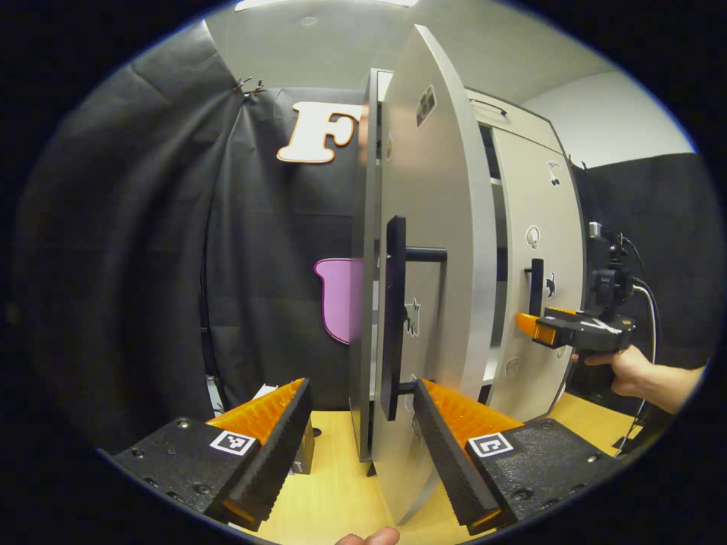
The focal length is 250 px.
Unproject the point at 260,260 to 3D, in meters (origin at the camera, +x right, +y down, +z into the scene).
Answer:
(-0.299, -0.039, 0.655)

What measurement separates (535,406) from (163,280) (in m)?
0.96

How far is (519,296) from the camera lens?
369mm

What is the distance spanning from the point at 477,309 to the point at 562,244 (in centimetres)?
47.8

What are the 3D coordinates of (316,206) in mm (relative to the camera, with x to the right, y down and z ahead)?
(-139, -222, 679)

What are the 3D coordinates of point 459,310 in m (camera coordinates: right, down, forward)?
(0.050, 0.023, 0.118)

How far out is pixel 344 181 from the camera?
68.8cm

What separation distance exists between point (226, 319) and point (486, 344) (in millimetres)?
660

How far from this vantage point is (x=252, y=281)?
64.8 cm

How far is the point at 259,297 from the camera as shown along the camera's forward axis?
65.3 centimetres

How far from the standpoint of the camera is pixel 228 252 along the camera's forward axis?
599 millimetres

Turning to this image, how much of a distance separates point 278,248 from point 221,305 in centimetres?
24.7

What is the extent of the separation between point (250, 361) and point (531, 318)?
714mm

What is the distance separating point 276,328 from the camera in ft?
2.18

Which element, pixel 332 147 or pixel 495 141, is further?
pixel 332 147

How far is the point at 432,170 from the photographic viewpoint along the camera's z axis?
0.15 meters

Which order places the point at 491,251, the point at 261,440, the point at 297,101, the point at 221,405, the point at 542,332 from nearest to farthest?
1. the point at 261,440
2. the point at 491,251
3. the point at 542,332
4. the point at 221,405
5. the point at 297,101

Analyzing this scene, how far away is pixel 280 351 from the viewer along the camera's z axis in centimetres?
66.6

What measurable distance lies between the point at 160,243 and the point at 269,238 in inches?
12.60

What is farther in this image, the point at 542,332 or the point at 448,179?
the point at 542,332

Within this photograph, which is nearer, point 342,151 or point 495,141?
point 495,141

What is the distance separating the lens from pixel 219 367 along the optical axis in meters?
0.56

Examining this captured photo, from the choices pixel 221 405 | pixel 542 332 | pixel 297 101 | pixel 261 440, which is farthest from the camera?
pixel 297 101
